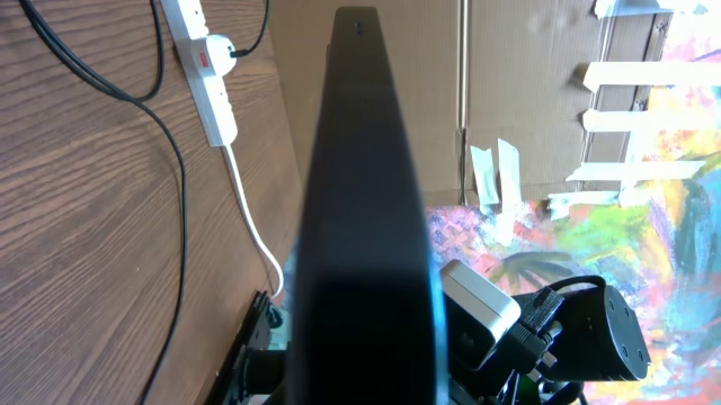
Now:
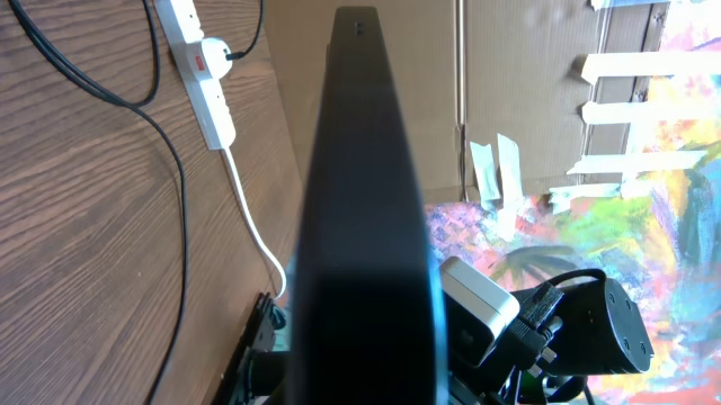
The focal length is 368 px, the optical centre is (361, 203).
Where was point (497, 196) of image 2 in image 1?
[496, 200]
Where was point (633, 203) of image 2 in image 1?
[631, 211]
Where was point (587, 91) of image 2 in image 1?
[588, 99]
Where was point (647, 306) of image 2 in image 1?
[642, 314]
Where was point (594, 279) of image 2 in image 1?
[593, 286]
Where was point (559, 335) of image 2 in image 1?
[558, 340]
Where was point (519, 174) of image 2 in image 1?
[519, 180]
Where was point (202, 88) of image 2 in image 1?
[205, 84]
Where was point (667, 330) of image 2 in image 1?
[661, 338]
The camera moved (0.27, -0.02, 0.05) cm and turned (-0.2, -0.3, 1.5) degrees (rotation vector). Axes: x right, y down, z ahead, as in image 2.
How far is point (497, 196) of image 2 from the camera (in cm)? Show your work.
Same point in image 1: (496, 200)
Lens distortion: small
Without the rotation = (496, 200) rotated by (0.2, 0.3, -1.5) degrees = (498, 195)
Shift in x = 498 - 497 = 1 px, too small to triangulate
Depth by eye: about 97.4 cm
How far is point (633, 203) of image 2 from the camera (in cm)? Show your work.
Same point in image 1: (631, 211)
Lens distortion: small
Without the rotation = (631, 211) rotated by (0.2, 0.3, -1.5) degrees = (634, 203)
Shift in x = 634 - 633 = 1 px, too small to triangulate
Depth by eye: about 95.6 cm
